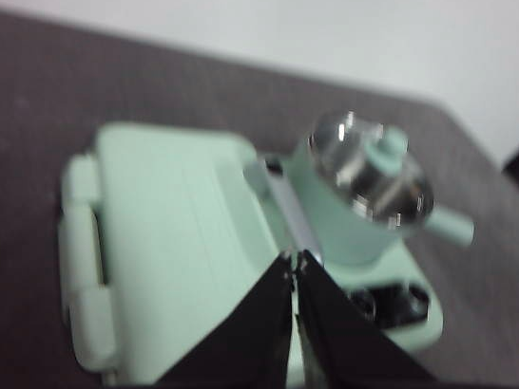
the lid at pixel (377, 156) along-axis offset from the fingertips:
315 millimetres.
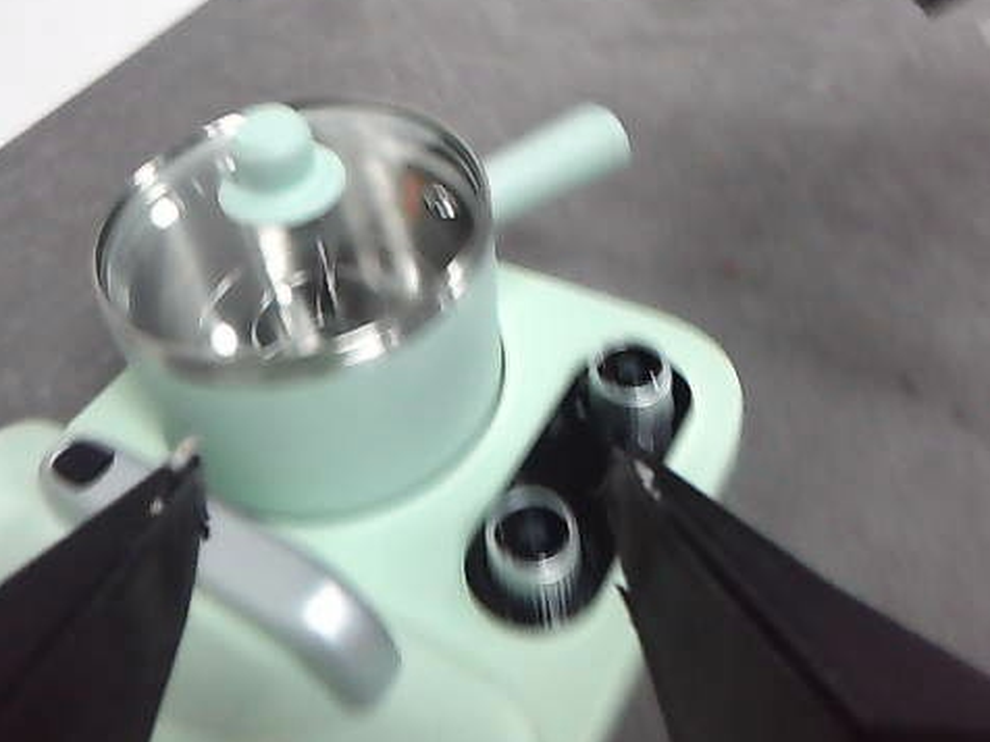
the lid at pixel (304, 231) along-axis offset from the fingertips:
243 millimetres.
